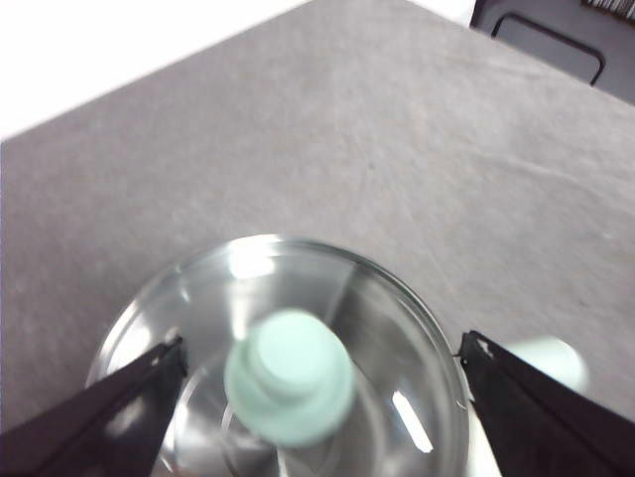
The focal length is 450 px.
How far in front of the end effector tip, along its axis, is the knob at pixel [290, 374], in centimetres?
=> About 2.2 cm
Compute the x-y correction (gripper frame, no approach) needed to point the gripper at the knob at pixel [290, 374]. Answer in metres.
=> 0.013 m to the left, 0.026 m down
